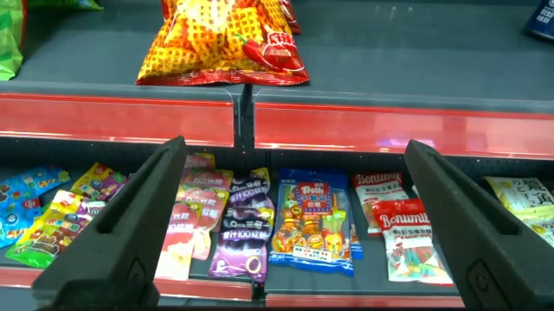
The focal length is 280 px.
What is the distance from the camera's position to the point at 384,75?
27.4 cm

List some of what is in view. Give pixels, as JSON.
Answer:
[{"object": "snack packets", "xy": [312, 219]}]

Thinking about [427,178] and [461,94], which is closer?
[427,178]

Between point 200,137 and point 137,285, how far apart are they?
7.08 inches

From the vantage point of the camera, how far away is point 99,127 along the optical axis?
0.246 metres

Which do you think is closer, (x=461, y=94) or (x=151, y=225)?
(x=151, y=225)

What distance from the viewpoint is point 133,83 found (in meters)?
0.242

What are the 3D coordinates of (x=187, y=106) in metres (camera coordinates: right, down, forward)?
(-0.075, -0.044, 0.237)

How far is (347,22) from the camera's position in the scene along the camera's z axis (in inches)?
14.66

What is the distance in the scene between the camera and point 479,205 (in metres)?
0.088

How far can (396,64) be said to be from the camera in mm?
292

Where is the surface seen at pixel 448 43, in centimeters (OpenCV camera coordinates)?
(20.3, -13.6, 33.0)

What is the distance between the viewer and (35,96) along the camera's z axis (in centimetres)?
23.7

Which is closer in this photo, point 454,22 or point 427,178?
point 427,178

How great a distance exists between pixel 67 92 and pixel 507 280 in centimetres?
30.1

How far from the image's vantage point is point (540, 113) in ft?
0.791

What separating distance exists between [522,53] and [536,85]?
7.6 centimetres

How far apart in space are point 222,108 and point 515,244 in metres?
0.206
